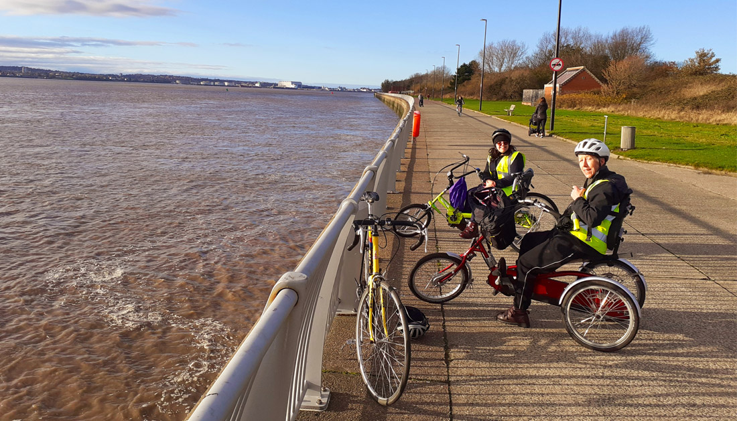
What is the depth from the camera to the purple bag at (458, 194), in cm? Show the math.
Edges: (461, 176), (460, 211)
Real size across the view ~ 38.7 cm
Apparent size = sqrt((461 - 460)**2 + (211 - 176)**2) = 35 px
Focal length ~ 600 px
Depth = focal length * real size / apparent size = 600 * 38.7 / 35 = 663.4 cm
